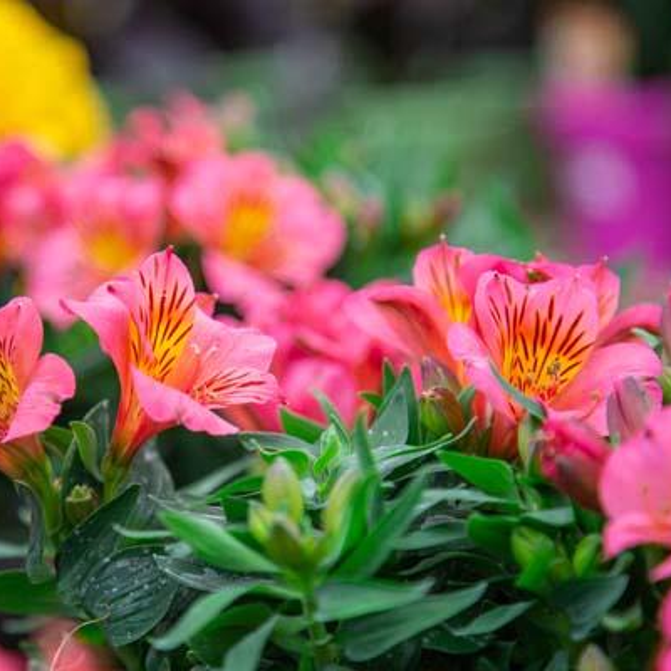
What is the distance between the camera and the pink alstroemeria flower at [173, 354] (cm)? Around 62.4 cm.
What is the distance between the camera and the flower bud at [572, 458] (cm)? Around 56.3 cm.
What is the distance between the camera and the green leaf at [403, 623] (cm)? Around 56.9 cm.
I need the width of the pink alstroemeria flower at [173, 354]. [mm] Roughly 55 mm.
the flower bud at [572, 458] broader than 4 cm No
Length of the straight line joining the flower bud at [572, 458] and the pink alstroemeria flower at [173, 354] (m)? ~0.123 m
